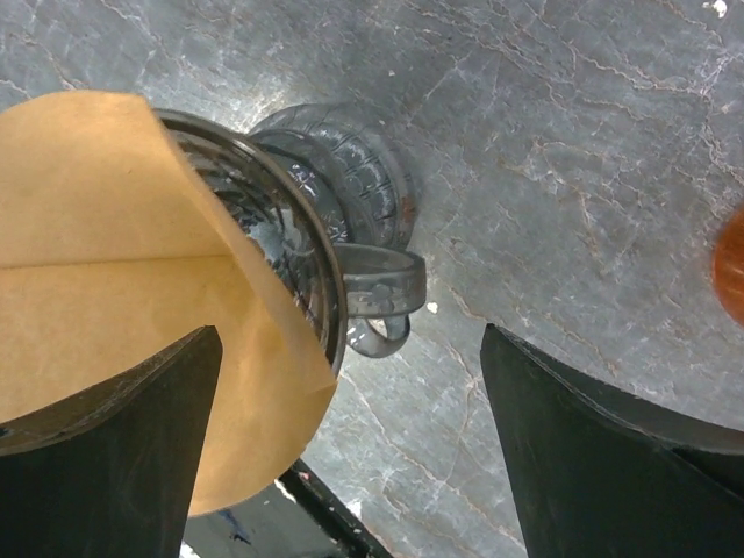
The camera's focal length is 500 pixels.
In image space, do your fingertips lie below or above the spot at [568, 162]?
Below.

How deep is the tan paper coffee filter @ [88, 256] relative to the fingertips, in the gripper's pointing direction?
2.1 centimeters.

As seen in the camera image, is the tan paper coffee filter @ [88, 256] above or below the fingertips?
Above.

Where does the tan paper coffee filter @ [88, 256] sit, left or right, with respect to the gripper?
Left.

